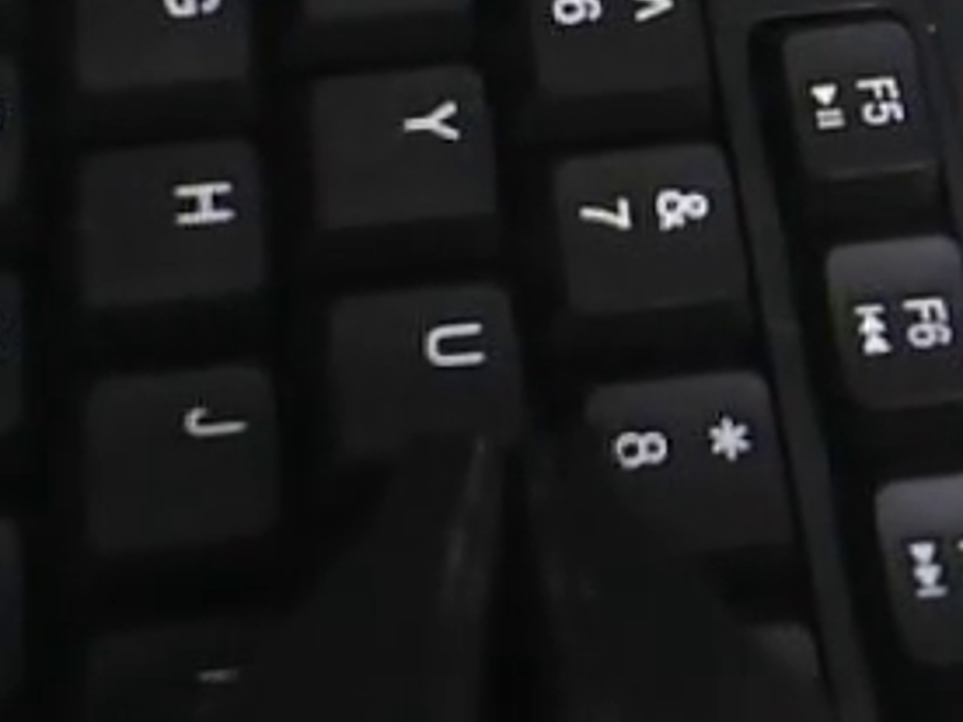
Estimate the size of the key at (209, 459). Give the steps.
True size ≈ 1.5 cm
Opposite edges: (86, 470), (281, 453)
Size in pixels = sqrt((281 - 86)^2 + (470 - 453)^2) = 196 px
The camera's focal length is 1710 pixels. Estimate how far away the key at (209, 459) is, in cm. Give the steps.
Distance = focal length * true size / size in pixels = 1710 * 1.5 / 196 = 13.1 cm
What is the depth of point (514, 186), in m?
0.140
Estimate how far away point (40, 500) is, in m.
0.130
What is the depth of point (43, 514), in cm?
12.9
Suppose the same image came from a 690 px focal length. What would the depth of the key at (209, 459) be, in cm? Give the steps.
Distance = focal length * true size / size in pixels = 690 * 1.5 / 196 = 5.3 cm
